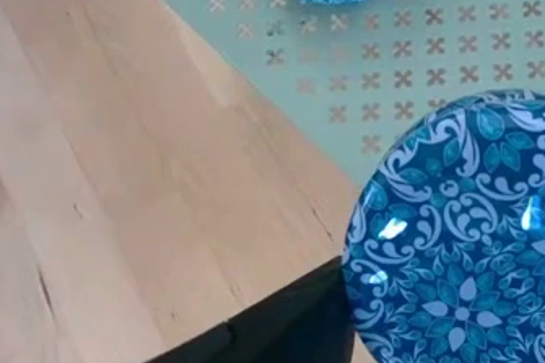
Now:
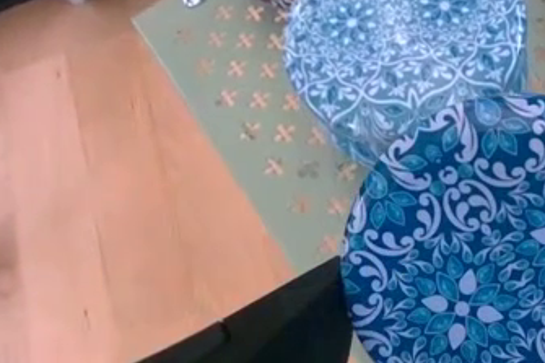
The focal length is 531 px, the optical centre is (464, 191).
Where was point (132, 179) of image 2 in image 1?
[90, 87]
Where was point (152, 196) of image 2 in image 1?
[113, 100]
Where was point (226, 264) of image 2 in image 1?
[199, 151]
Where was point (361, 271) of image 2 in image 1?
moved
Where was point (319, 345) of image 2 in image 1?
on the gripper
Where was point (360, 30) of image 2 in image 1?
out of view
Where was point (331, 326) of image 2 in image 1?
on the gripper
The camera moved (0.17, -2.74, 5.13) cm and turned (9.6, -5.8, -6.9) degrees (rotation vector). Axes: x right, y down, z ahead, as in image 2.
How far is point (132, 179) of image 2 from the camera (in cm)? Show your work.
Same point in image 1: (90, 87)
Lens distortion: small
Corrected for the turn = (90, 87) rotated by (-9.6, 5.8, 6.9) degrees = (181, 143)
Disparity in x = 181 − 132 = 49 px
Pixels from centre = 181 − 464 = -283 px
Depth = (focal length × move right − pixels from centre × move ahead) ÷ disparity = (531 × 0.17 − (-283) × 5.13) ÷ 49 = (90.27 − (-1451.79)) ÷ 49 = 1542.06 ÷ 49 = 31.5 cm
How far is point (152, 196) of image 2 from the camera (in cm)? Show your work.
Same point in image 1: (113, 100)
Lens distortion: small
Corrected for the turn = (113, 100) rotated by (-9.6, 5.8, 6.9) degrees = (198, 157)
Disparity in x = 198 − 152 = 46 px
Pixels from centre = 198 − 464 = -266 px
Depth = (focal length × move right − pixels from centre × move ahead) ÷ disparity = (531 × 0.17 − (-266) × 5.13) ÷ 46 = (90.27 − (-1364.58)) ÷ 46 = 1454.85 ÷ 46 = 31.6 cm
